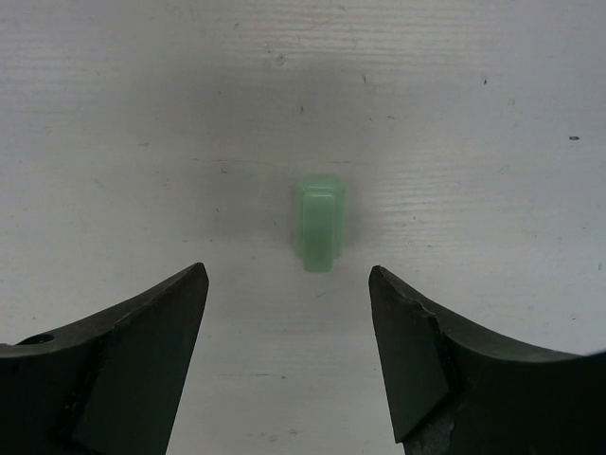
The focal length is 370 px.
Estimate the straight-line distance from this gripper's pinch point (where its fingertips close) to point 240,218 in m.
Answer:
0.06

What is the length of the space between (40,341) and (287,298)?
0.471ft

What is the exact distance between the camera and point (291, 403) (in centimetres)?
23.9

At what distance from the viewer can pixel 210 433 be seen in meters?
0.25

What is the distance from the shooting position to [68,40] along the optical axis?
16.1 cm

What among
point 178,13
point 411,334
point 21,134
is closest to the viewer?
point 411,334

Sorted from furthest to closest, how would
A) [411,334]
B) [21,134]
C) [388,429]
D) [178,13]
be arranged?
[388,429]
[21,134]
[178,13]
[411,334]

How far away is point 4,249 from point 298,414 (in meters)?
0.20

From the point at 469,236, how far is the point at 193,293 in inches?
5.52

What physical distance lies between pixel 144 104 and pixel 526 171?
0.18 m

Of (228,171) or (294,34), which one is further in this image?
(228,171)

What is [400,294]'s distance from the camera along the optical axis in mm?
110

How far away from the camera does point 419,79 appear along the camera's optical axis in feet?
0.54

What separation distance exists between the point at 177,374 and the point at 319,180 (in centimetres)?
10.3

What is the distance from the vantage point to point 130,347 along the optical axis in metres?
0.09

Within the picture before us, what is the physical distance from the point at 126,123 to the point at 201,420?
19.2 cm

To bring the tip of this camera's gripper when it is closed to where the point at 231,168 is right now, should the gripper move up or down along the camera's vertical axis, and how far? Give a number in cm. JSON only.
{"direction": "up", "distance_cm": 4.8}

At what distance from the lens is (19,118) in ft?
0.57

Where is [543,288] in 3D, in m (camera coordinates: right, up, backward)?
(0.133, -0.031, -0.203)

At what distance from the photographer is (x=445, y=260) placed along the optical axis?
197 millimetres

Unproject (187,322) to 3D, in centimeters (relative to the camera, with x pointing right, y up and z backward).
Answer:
(-3.9, -3.1, -12.6)

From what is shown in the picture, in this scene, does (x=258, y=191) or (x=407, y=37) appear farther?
(x=258, y=191)

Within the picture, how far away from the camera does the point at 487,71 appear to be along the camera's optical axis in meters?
0.16

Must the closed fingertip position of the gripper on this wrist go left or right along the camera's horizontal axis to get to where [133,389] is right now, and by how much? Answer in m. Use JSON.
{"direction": "left", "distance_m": 0.034}

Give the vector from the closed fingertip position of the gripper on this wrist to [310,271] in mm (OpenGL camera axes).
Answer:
(10, -2, -35)

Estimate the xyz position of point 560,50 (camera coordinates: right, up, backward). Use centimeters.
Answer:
(11.1, 7.9, -15.8)

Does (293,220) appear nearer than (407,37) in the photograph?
No
